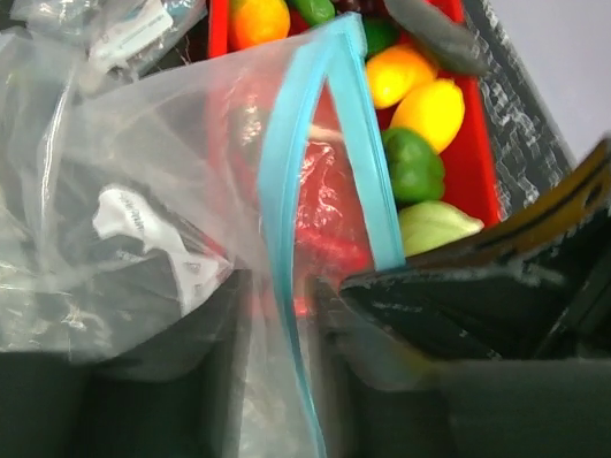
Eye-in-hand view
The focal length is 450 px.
In camera coordinates, the point at column 100, row 82 has a depth of 35.8 centimetres.
Comparing the point at column 106, row 70 and the point at column 467, row 192, the smaller distance from the camera belongs to the point at column 106, row 70.
Depth comparison of the point at column 525, row 253 and the point at column 436, row 352: the farther is the point at column 436, row 352.
The distance between the lens and the point at column 541, row 353 is 15.4 centimetres.
Relative to the camera, the point at column 388, row 310 sits at a depth of 19.3 centimetres.
